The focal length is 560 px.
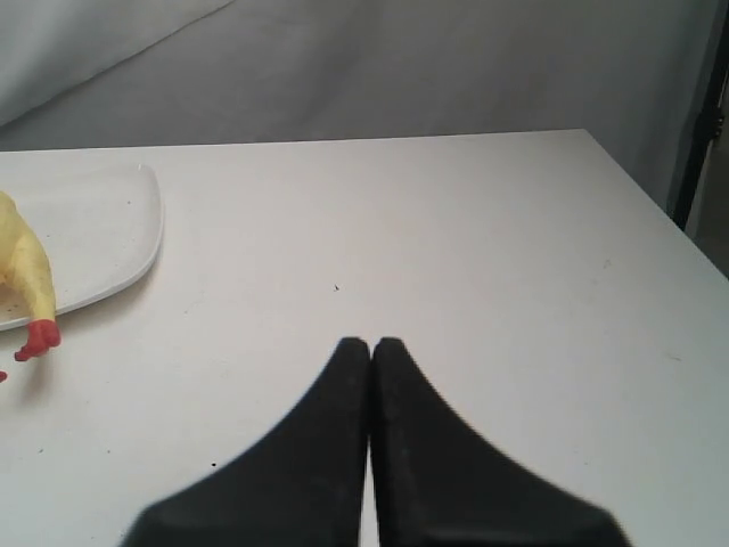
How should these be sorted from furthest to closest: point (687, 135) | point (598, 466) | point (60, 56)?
point (687, 135), point (60, 56), point (598, 466)

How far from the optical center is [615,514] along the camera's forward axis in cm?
28.8

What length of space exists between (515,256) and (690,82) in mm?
623

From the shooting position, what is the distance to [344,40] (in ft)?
2.768

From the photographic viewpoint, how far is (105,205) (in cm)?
54.3

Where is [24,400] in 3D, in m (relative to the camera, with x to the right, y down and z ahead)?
(-0.210, 0.092, 0.352)

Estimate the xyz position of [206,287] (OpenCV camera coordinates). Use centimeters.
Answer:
(-12.4, 2.8, 44.5)

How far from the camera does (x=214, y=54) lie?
84.3 cm

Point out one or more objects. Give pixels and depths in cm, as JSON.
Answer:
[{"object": "plate", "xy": [109, 228], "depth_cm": 51.0}, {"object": "chicken", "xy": [24, 274], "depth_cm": 38.5}]

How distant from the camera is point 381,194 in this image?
0.567m

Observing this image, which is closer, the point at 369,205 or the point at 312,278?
the point at 312,278

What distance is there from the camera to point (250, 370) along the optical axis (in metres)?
0.371

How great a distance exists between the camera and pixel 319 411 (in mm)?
84

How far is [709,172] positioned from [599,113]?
0.687 ft

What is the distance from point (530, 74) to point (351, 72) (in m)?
0.276

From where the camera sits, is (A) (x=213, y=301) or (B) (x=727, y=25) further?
(B) (x=727, y=25)

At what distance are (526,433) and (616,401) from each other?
6.4cm

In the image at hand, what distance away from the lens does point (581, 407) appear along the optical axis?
344 mm
